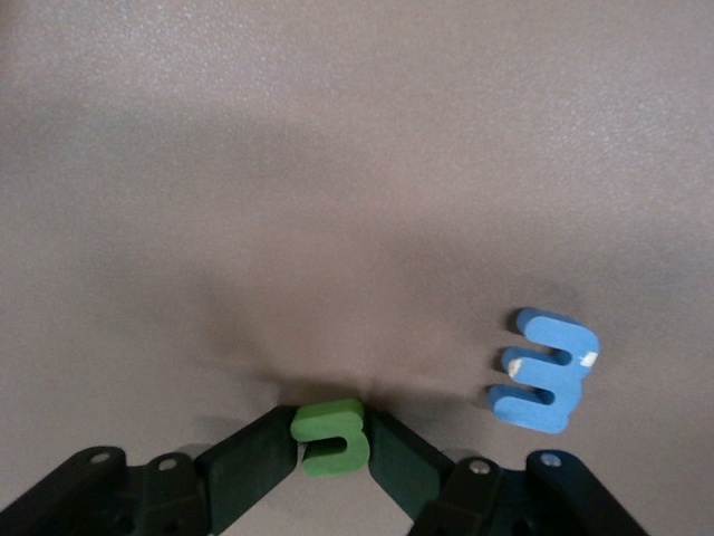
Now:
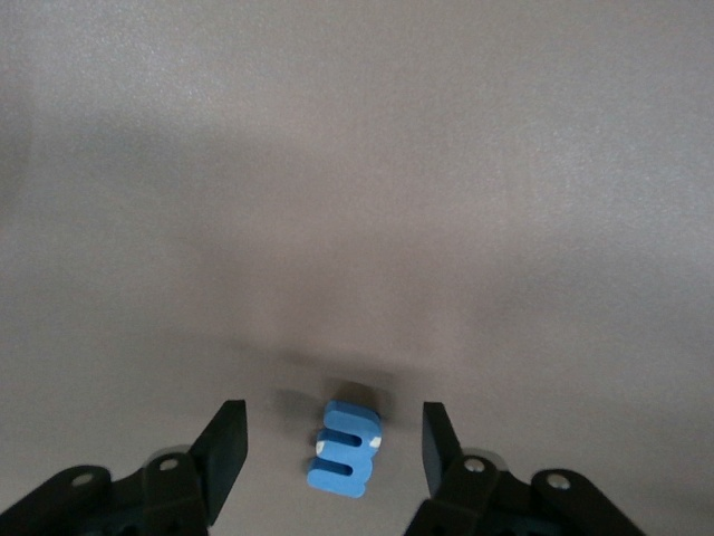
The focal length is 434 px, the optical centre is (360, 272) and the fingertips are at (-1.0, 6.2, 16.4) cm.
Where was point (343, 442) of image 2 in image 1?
[546, 359]
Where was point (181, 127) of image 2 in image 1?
out of view
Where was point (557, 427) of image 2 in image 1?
out of view
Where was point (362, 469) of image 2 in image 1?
[567, 396]
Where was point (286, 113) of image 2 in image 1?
out of view
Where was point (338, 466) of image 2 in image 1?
[537, 391]
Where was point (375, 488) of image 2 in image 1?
[582, 421]
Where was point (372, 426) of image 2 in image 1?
[588, 336]
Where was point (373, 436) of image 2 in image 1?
[587, 350]
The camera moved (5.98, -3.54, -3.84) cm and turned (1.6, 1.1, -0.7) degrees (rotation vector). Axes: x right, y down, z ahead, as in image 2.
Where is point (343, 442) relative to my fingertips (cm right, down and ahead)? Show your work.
In image 1: (546, 359)
Lens distortion: small
Corrected for the turn = (546, 359) rotated by (-1.6, -1.1, 0.7) degrees = (536, 373)
Disparity in x = 536 − 343 = 193 px
Pixels from centre = 536 − 360 = 176 px
Depth = (focal length × move right − pixels from centre × move ahead) / disparity = (434 × 5.98 − 176 × (-3.84)) / 193 = (2595.32 − (-675.84)) / 193 = 3271.16 / 193 = 16.9 cm
Right of the camera = (x − centre x) × depth / focal length = (343 − 360) × 16.9 / 434 = -0.7 cm
Down from the camera = (y − centre y) × depth / focal length = (442 − 272) × 16.9 / 434 = 6.6 cm
Offset = (right, down, depth) − fingertips = (-0.7, 6.6, 16.9) − (-1.0, 6.2, 16.4) = (0.3, 0.4, 0.5) cm
Would closing now pinch that exact spot? maybe
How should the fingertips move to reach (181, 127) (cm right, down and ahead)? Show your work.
In image 1: out of view, so can't triangulate
Estimated depth ≈ 14.8 cm
Right of the camera = (x − centre x) × depth / focal length = (181 − 360) × 14.8 / 434 = -6.1 cm
Down from the camera = (y − centre y) × depth / focal length = (127 − 272) × 14.8 / 434 = -4.9 cm
Offset = (right, down, depth) − fingertips = (-6.1, -4.9, 14.8) − (-1.0, 6.2, 16.4) = (-5.1, -11.1, -1.6) cm
Would closing now pinch that exact spot? no
